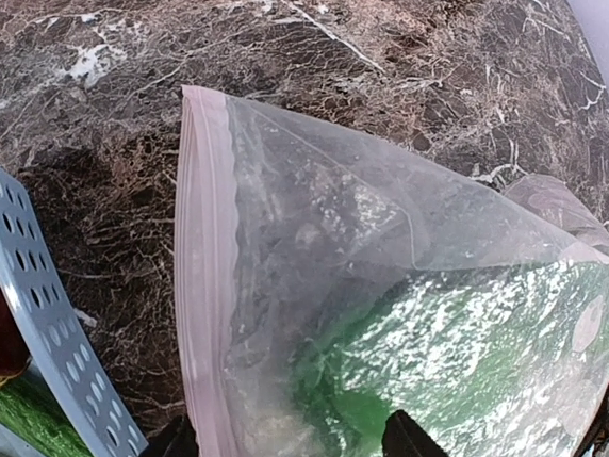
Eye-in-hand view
<question>quick q: the spot at (501, 51) under 30 inches from the cam? Write 1 for yes and 0 for no.</question>
<answer>1</answer>
<question>From where this photo was taken, how far away is the spot at (110, 395), in inches? Digits only.</question>
<answer>5.5</answer>
<question>Estimate depth: the spot at (178, 215). In inches, please. Digits only.</question>
<answer>7.0</answer>
<question>I want to know how far the spot at (122, 365) is from the camera. In inches, please. Digits only.</question>
<answer>6.3</answer>
<question>how far past the spot at (14, 65) is the spot at (299, 58), depth-wise
In inches, please. Digits only.</question>
<answer>2.7</answer>
<question>How far apart are the spot at (122, 365) and the spot at (110, 395) in real space, point to point, in inches? Digits only.</question>
<answer>0.9</answer>
<question>What's the depth of the spot at (227, 41) in this frame, in inches? Digits only.</question>
<answer>7.8</answer>
<question>Determine the distance from the spot at (14, 65) to the spot at (501, 51). In inches, please. Digits only.</question>
<answer>16.1</answer>
